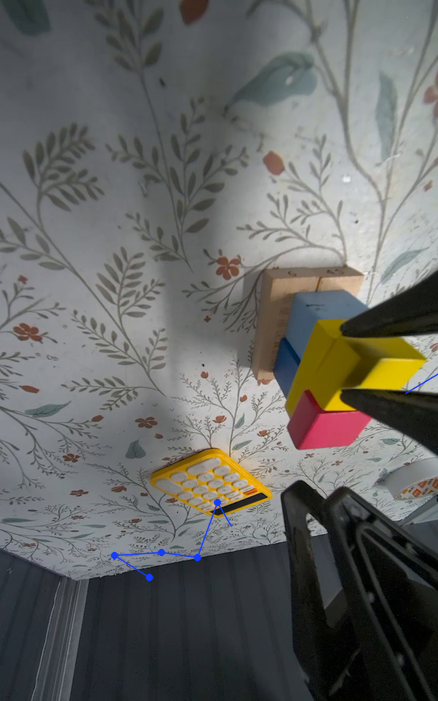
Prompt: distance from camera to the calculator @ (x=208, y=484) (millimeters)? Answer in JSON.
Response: {"answer_mm": 278}

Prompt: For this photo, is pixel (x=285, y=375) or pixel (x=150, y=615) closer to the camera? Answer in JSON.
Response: {"answer": "pixel (x=285, y=375)"}

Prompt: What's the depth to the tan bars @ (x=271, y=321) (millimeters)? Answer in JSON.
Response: {"answer_mm": 145}

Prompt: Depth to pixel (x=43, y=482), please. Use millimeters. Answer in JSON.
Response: {"answer_mm": 250}

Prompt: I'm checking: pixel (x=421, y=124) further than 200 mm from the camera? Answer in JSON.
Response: {"answer": false}

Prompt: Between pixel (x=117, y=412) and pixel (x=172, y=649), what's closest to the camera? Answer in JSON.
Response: {"answer": "pixel (x=117, y=412)"}

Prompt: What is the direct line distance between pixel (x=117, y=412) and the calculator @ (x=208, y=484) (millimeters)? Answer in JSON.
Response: {"answer_mm": 143}

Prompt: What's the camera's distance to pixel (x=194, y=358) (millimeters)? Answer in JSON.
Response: {"answer_mm": 173}

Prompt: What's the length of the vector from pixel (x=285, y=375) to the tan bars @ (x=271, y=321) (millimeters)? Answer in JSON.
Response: {"answer_mm": 35}

